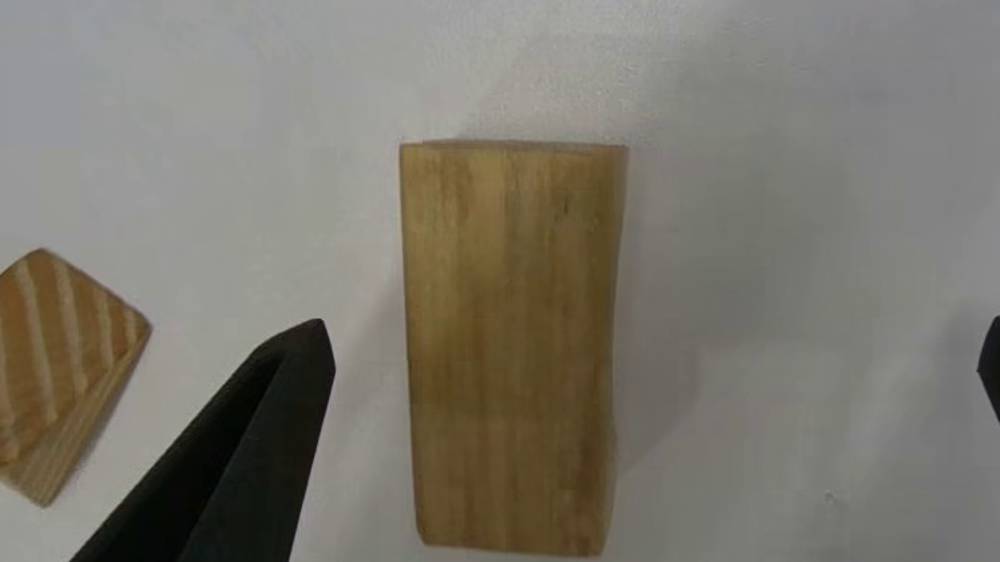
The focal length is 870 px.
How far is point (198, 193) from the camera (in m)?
0.149
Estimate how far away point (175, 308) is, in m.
0.156
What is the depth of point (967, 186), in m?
0.139
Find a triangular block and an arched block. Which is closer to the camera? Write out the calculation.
Triangular block: pixel (15, 373), depth ≈ 14.5 cm
Arched block: pixel (512, 345), depth ≈ 12.2 cm
Compare the depths: 12.2 < 14.5
Closer to the camera: arched block
